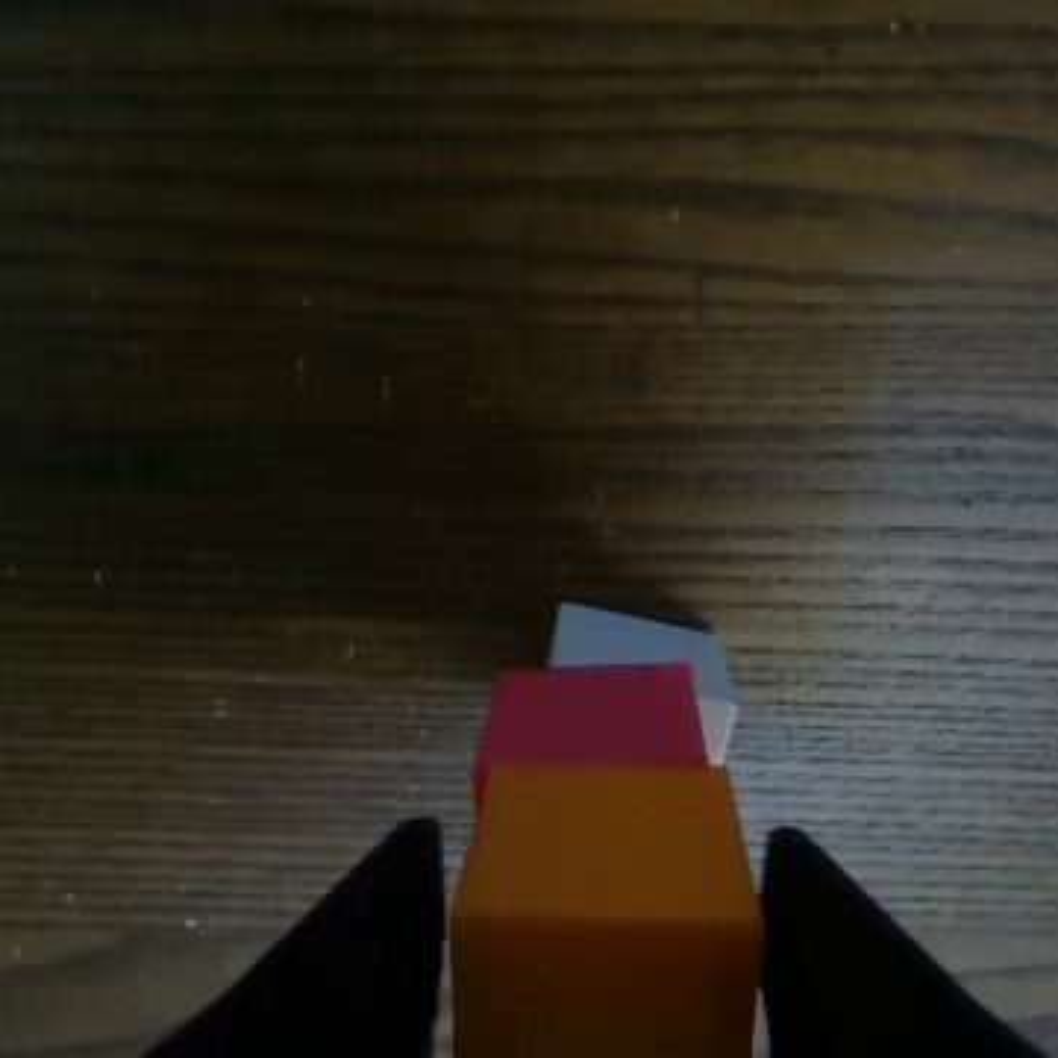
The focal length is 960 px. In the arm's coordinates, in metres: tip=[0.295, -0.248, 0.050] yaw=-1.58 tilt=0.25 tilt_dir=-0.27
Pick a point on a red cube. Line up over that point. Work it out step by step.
Red cube: at (592, 721)
Where the gripper would land: (590, 884)
Error right in the image ≈ 0.001 m
Error up in the image ≈ 0.009 m
Image right, in the arm's axes = (cos(yaw), sin(yaw)) = (cos(-1.58), sin(-1.58)) = (-0.009, -1.000)
Image up, in the arm's axes = (-sin(yaw), cos(yaw)) = (1.000, -0.009)
Move = error right * image right + error up * image up = 0.001 * (-0.009, -1.000) + 0.009 * (1.000, -0.009) = (0.009, -0.001) m
Goal = tip + move = (0.295, -0.248) + (0.009, -0.001) = (0.304, -0.249) m
Distance to move = sqrt(0.009^2 + (-0.001)^2) = 0.009 m
Already lined up (within 0.02 m)? 0.009 < 0.02, so yes
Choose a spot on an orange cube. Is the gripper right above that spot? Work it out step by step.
Orange cube: at (606, 903)
Where the gripper would land: (590, 884)
Error right in the image ≈ 0.002 m
Error up in the image ≈ 0.008 m
Image right, in the arm's axes = (cos(yaw), sin(yaw)) = (cos(-1.58), sin(-1.58)) = (-0.009, -1.000)
Image up, in the arm's axes = (-sin(yaw), cos(yaw)) = (1.000, -0.009)
Move = error right * image right + error up * image up = 0.002 * (-0.009, -1.000) + 0.008 * (1.000, -0.009) = (0.008, -0.002) m
Goal = tip + move = (0.295, -0.248) + (0.008, -0.002) = (0.303, -0.250) m
Distance to move = sqrt(0.008^2 + (-0.002)^2) = 0.008 m
Lined up (within 0.02 m)? 0.008 < 0.02, so yes
